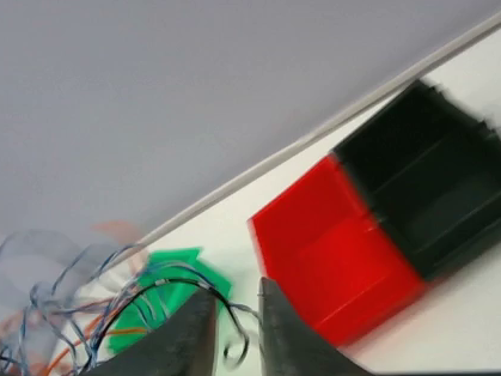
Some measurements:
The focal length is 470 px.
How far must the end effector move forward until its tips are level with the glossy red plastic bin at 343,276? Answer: About 206 mm
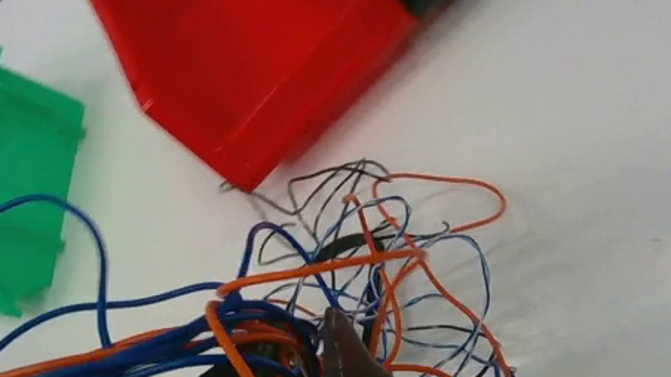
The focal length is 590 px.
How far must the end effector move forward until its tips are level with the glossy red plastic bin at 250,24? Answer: About 261 mm
